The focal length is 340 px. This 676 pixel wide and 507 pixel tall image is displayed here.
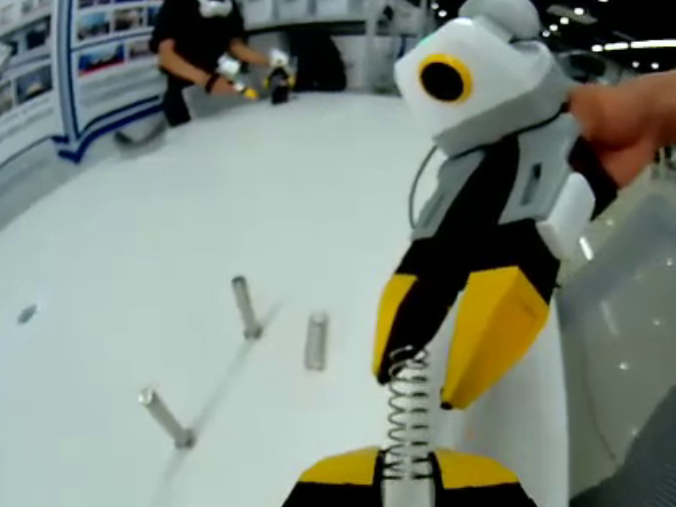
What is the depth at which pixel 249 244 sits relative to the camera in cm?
40.4

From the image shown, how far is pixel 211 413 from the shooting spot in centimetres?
21.8

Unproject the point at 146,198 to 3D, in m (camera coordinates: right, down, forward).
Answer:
(-0.360, -0.110, 0.562)

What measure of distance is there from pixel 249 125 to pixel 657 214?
1043 millimetres

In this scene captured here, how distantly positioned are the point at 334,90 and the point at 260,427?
2345mm

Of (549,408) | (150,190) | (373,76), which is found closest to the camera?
(549,408)

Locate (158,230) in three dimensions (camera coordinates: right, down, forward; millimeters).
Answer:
(-266, -40, 452)

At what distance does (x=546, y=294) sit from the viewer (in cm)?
10.6

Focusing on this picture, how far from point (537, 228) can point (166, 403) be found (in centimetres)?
26.8

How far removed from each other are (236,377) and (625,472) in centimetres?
30.3

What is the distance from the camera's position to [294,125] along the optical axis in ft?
3.119

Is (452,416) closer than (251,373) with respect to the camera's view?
Yes

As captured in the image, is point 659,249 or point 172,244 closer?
point 659,249

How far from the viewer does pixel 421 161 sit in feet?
2.165

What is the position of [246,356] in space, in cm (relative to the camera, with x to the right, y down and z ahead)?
(-7.7, 8.1, 26.2)

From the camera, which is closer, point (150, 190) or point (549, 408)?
point (549, 408)

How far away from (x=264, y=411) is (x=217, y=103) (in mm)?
1432

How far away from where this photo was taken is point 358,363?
253 mm

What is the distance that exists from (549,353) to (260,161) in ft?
2.022

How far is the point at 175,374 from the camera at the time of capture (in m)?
0.247

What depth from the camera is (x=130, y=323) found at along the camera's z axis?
0.975 ft

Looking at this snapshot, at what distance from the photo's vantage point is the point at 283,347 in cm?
27.0

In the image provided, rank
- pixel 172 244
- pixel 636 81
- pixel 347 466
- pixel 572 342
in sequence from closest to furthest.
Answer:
pixel 347 466 → pixel 636 81 → pixel 572 342 → pixel 172 244
